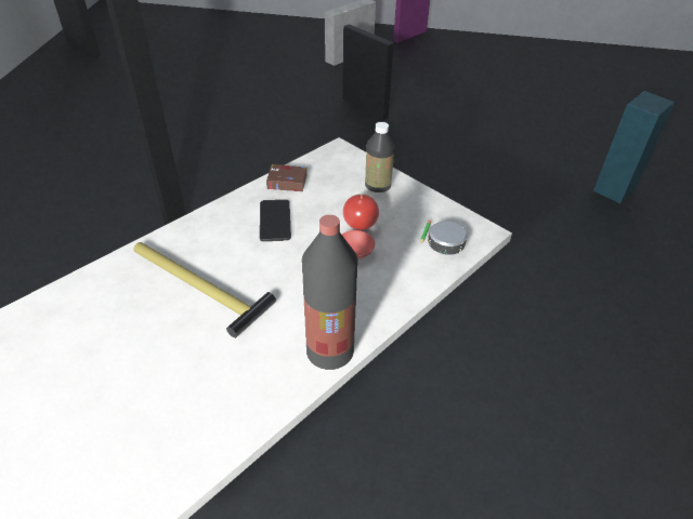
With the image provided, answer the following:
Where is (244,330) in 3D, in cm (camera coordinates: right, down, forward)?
(-19.0, 13.2, 107.8)

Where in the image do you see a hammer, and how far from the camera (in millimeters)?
(211, 291), 1131 millimeters

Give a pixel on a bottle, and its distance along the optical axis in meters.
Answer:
(379, 160), 1.350 meters

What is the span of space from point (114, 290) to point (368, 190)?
2.041 ft

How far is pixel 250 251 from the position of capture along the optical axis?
4.104 ft

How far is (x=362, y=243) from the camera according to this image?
4.158 ft

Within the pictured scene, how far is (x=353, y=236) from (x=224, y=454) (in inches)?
21.73

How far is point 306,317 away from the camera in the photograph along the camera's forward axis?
3.150ft

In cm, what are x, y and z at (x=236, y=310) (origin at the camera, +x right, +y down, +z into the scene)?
(-20.9, 9.8, 110.5)

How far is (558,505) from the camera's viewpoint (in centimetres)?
172.8

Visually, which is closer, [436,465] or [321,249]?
[321,249]

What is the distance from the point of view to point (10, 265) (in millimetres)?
2462

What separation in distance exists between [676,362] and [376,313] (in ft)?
5.264

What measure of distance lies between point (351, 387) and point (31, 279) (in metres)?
1.399

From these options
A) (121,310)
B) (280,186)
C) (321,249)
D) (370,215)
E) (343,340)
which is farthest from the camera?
(280,186)

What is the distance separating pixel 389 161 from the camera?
53.57 inches

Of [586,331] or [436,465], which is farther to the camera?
[586,331]

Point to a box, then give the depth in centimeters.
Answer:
(286, 177), 140.7 centimeters

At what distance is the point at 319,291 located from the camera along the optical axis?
88.8 cm

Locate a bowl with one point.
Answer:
(360, 242)

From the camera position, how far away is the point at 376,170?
1.371m
